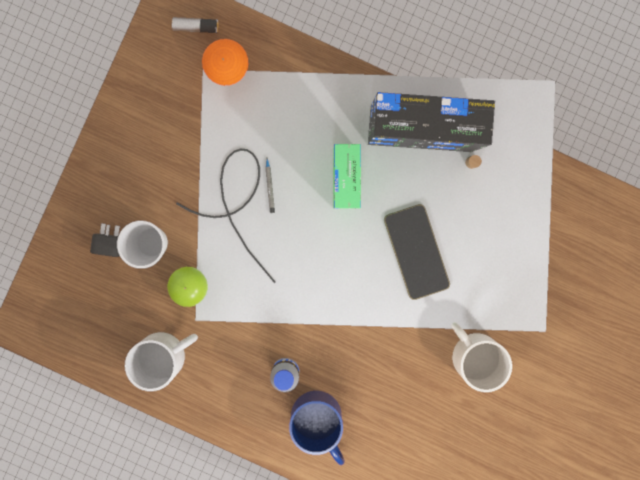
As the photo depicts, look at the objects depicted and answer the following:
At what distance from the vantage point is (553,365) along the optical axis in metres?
1.772

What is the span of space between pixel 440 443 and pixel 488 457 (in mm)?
79

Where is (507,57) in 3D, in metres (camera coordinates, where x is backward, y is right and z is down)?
(-2.402, 0.403, -0.392)

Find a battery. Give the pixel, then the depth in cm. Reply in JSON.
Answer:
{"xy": [195, 25], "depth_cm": 173.5}

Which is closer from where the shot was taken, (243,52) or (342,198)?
(342,198)

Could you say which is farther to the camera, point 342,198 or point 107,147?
point 107,147

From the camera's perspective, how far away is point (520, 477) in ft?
5.829

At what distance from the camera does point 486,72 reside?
240.3 centimetres

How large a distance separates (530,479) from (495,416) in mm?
115

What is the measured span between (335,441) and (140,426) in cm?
85.0

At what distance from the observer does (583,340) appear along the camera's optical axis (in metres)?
1.770

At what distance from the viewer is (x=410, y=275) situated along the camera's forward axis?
1.759m

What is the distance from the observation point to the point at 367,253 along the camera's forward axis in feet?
5.794

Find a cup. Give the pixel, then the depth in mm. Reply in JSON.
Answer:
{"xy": [141, 244], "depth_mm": 1762}

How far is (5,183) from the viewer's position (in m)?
2.410

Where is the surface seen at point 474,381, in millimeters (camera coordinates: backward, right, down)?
(-1746, 241, 221)

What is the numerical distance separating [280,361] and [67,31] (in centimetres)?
103.8

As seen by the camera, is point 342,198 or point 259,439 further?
point 259,439

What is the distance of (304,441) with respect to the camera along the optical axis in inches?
68.21
